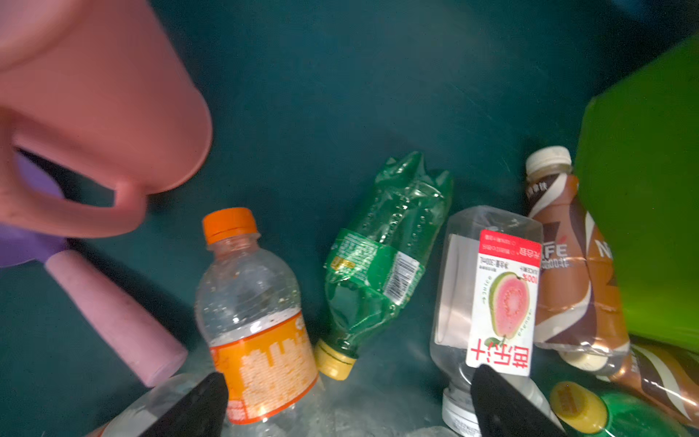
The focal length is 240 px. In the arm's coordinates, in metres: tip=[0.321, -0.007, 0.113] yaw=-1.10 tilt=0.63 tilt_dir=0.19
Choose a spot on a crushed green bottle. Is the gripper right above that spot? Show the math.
Crushed green bottle: at (378, 265)
Where the gripper would land: (316, 330)
Gap right in the image ≈ 0.040 m
Gap up in the image ≈ 0.046 m
Image right, in the arm's axes = (cos(yaw), sin(yaw)) = (cos(-1.10), sin(-1.10)) = (0.454, -0.891)
Image up, in the arm's axes = (-sin(yaw), cos(yaw)) = (0.891, 0.454)
Move = gap right × image right + gap up × image up = 0.040 × (0.454, -0.891) + 0.046 × (0.891, 0.454) = (0.059, -0.015) m
New position = tip + move = (0.321, -0.007) + (0.059, -0.015) = (0.380, -0.022) m
Distance to move = √(0.059² + (-0.015)²) = 0.061 m
Lined up (within 0.02 m)? 0.061 ≥ 0.02, so no
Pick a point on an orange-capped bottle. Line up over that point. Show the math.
Orange-capped bottle: at (249, 303)
Where the gripper would land: (316, 330)
Gap right in the image ≈ -0.042 m
Gap up in the image ≈ 0.025 m
Image right, in the arm's axes = (cos(yaw), sin(yaw)) = (cos(-1.10), sin(-1.10)) = (0.454, -0.891)
Image up, in the arm's axes = (-sin(yaw), cos(yaw)) = (0.891, 0.454)
Move = gap right × image right + gap up × image up = -0.042 × (0.454, -0.891) + 0.025 × (0.891, 0.454) = (0.003, 0.049) m
New position = tip + move = (0.321, -0.007) + (0.003, 0.049) = (0.324, 0.042) m
Distance to move = √(0.003² + 0.049²) = 0.049 m
Lined up to begin with (within 0.02 m)? 0.049 ≥ 0.02, so no
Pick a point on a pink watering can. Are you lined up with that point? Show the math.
Pink watering can: at (94, 114)
Where the gripper would land: (316, 330)
Gap right in the image ≈ -0.101 m
Gap up in the image ≈ 0.101 m
Image right, in the arm's axes = (cos(yaw), sin(yaw)) = (cos(-1.10), sin(-1.10)) = (0.454, -0.891)
Image up, in the arm's axes = (-sin(yaw), cos(yaw)) = (0.891, 0.454)
Move = gap right × image right + gap up × image up = -0.101 × (0.454, -0.891) + 0.101 × (0.891, 0.454) = (0.044, 0.136) m
New position = tip + move = (0.321, -0.007) + (0.044, 0.136) = (0.365, 0.129) m
Distance to move = √(0.044² + 0.136²) = 0.143 m
Lined up (within 0.02 m)? 0.143 ≥ 0.02, so no
